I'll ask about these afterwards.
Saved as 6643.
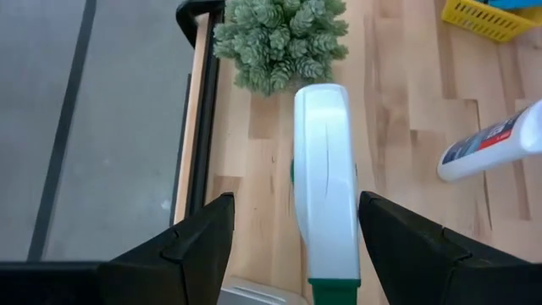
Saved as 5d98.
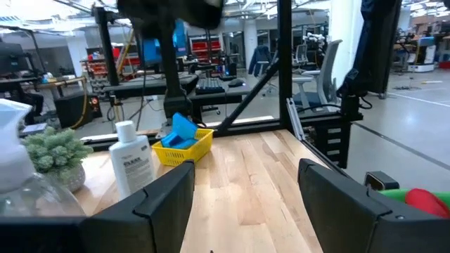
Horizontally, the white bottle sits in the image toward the left.
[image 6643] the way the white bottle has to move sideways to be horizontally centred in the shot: left.
